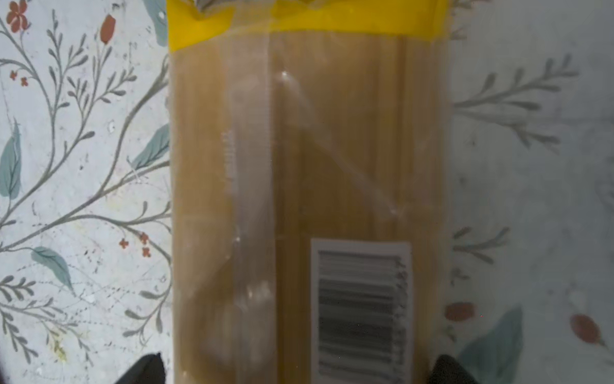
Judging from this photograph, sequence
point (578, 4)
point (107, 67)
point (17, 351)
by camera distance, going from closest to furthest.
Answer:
1. point (578, 4)
2. point (107, 67)
3. point (17, 351)

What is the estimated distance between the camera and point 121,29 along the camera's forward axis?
0.411 ft

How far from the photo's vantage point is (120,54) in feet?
0.41

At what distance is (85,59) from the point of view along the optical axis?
0.13m

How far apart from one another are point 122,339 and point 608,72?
0.18 m

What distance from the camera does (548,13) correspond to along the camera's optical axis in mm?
91

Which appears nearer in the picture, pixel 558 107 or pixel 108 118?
pixel 558 107

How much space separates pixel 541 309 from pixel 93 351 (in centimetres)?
16.2

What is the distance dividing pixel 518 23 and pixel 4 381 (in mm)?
242

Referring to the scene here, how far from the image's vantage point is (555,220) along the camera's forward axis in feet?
0.31

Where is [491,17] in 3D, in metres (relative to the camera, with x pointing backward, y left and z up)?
(-0.094, -0.050, 0.045)

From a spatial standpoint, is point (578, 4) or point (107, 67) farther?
point (107, 67)

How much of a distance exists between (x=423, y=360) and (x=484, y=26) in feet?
0.28

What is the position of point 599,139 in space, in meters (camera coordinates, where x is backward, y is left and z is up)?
(-0.091, -0.075, 0.013)

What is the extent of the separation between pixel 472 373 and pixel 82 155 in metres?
0.15

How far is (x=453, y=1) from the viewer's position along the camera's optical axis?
9.6 cm

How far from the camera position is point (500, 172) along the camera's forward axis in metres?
0.10

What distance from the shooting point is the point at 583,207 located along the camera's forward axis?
0.09 metres

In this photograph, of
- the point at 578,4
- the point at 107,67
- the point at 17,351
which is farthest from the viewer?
the point at 17,351

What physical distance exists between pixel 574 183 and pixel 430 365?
5.9cm

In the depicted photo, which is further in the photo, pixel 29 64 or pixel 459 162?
pixel 29 64

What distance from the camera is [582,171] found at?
0.09 meters

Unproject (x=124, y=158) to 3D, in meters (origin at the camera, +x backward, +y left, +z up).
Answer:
(-0.130, 0.070, 0.012)
